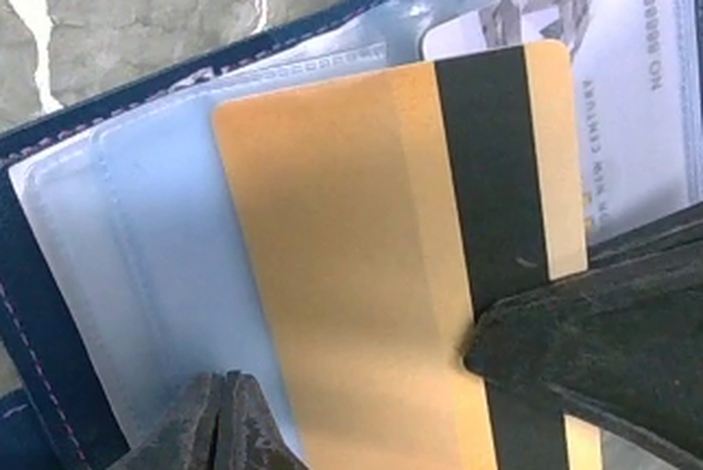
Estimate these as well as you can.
[request] Suppose the tan-gold credit card near x=407, y=197 stays put and the white credit card near x=616, y=7 is blown away from it. Would the white credit card near x=616, y=7 drift to the right in the photo?
[reply] Yes.
[request] If the white credit card near x=616, y=7 shifted slightly left in the frame, would the horizontal distance between the white credit card near x=616, y=7 and the tan-gold credit card near x=407, y=197 shrink?
[reply] Yes.
